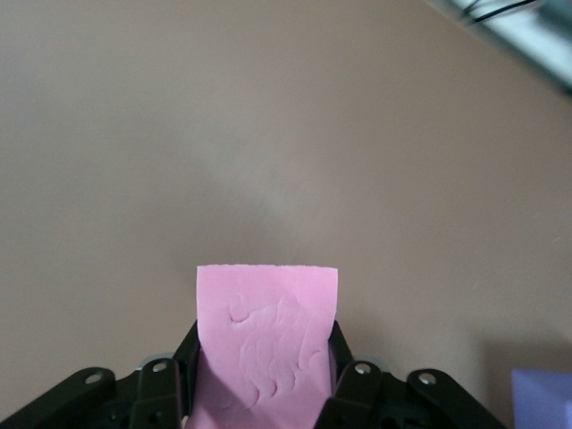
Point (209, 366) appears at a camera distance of 5.2 inches.
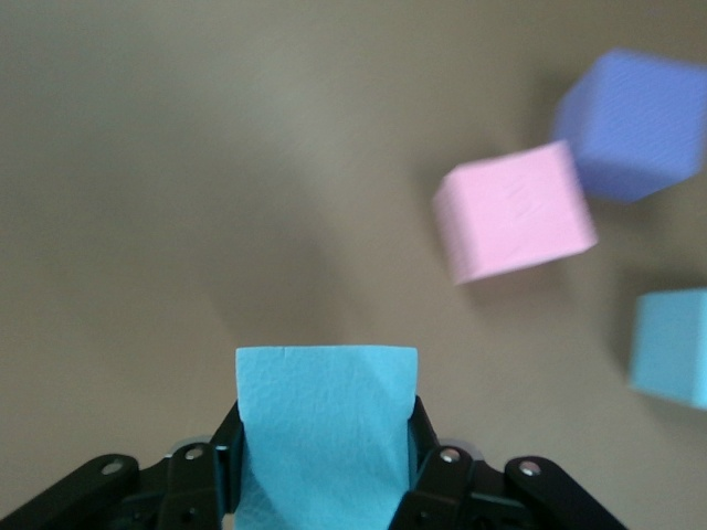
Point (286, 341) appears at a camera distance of 11.5 inches.
